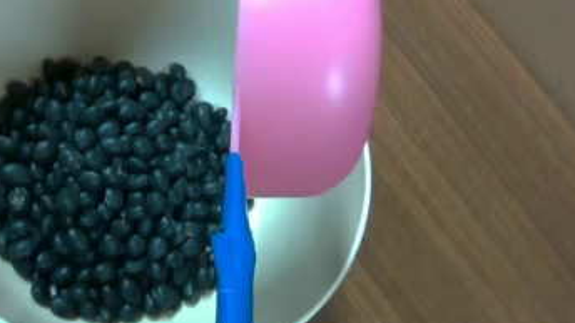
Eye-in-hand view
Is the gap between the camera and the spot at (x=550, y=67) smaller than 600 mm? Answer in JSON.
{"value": true}
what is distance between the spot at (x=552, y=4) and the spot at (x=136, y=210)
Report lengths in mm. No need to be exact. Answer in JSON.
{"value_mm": 349}
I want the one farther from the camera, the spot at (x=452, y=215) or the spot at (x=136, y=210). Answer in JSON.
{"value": "spot at (x=452, y=215)"}
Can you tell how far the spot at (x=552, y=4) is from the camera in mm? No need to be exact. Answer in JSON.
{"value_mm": 418}
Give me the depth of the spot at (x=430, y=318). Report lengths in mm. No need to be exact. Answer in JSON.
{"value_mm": 326}
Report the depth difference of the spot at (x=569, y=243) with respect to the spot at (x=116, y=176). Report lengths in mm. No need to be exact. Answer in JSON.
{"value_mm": 177}
